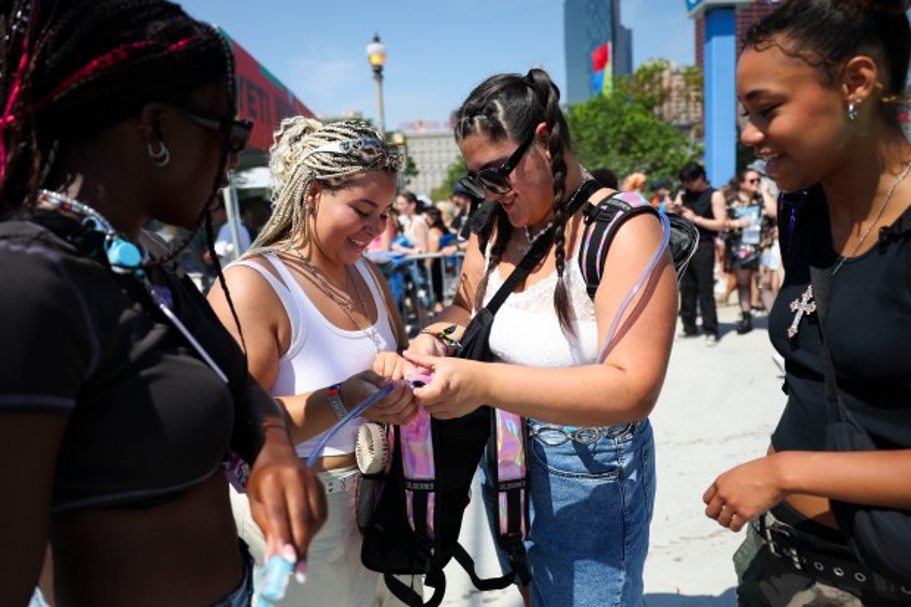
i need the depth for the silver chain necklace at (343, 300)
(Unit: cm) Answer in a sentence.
From where the picture was taken, the silver chain necklace at (343, 300) is about 127.0 centimetres away.
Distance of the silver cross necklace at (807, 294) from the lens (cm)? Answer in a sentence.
Judging by eye, the silver cross necklace at (807, 294) is 97.4 centimetres from the camera.
